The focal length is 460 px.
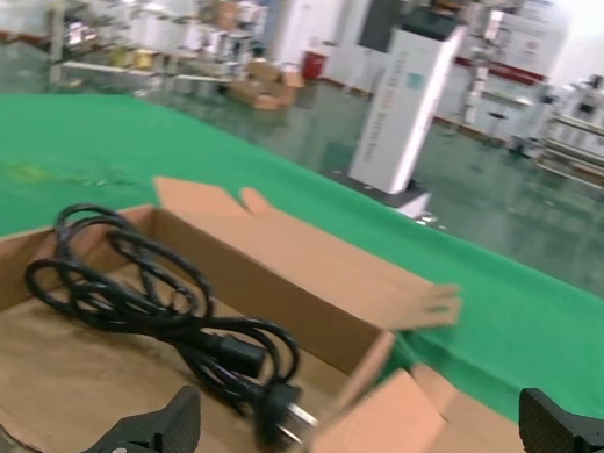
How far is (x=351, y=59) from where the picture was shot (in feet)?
21.212

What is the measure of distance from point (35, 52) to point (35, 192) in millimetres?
4961

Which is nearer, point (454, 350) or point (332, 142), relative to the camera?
point (454, 350)

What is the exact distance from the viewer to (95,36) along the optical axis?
14.230ft

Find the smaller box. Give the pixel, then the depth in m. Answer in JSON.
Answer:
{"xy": [21, 382], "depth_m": 0.278}

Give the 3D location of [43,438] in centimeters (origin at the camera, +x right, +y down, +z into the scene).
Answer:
(-13.6, 11.2, 25.0)

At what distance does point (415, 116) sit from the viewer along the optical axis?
2324mm

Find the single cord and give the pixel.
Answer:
[162, 300]

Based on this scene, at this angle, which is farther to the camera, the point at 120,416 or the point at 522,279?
the point at 522,279

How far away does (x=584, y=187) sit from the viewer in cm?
526.0

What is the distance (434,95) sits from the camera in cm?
235.8

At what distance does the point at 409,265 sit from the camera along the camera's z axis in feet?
1.896

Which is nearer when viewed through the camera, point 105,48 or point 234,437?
point 234,437

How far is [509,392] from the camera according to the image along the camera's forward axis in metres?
0.393

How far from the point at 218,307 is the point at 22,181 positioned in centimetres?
28.3

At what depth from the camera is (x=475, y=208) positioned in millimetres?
3627

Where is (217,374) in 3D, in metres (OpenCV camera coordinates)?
(-0.054, 0.096, 0.301)

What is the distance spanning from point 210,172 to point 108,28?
4.452m
